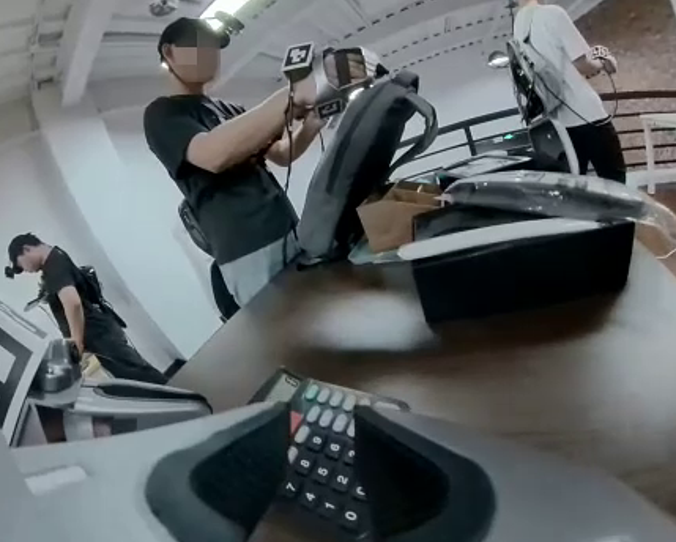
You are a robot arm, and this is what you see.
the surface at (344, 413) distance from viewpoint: 0.185 metres
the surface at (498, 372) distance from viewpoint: 0.188 metres
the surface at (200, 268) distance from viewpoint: 2.219 metres
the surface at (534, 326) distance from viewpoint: 0.210 metres
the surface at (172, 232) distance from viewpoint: 2.084 metres
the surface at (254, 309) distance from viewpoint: 0.541 metres
